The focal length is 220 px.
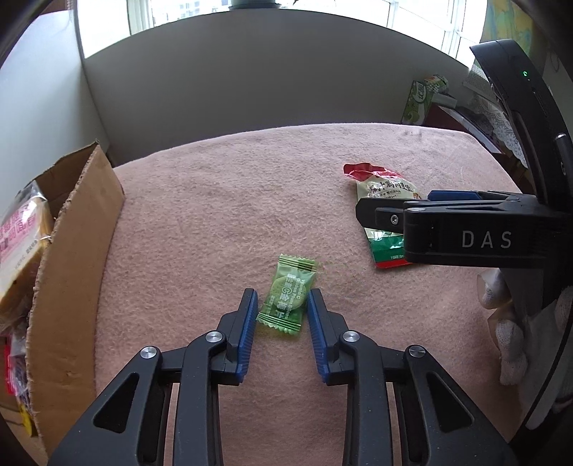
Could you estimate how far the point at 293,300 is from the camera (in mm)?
115

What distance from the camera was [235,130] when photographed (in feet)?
2.045

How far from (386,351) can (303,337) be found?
0.055 m

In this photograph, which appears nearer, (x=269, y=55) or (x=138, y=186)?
(x=138, y=186)

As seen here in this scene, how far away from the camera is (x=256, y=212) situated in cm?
16.1

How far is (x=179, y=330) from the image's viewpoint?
4.35 inches

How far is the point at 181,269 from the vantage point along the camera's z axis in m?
0.133

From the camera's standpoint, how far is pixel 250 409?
0.086 meters

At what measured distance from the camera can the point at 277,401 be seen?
0.294ft

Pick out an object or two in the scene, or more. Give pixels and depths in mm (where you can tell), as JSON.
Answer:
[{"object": "pink cloth", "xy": [215, 201], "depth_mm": 166}, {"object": "green candy", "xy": [288, 299], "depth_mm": 116}, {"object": "open cardboard box", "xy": [68, 272]}]

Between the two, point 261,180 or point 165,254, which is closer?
point 165,254

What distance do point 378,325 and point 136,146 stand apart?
746mm

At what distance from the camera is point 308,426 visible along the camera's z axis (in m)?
0.081

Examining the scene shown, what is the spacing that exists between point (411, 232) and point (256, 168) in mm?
152

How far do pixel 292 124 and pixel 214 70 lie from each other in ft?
1.037

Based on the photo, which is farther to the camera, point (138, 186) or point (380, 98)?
point (380, 98)

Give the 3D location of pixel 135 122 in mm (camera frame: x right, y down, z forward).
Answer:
(-430, -339, 475)

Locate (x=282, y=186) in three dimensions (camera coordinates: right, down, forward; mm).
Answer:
(0, -42, 177)
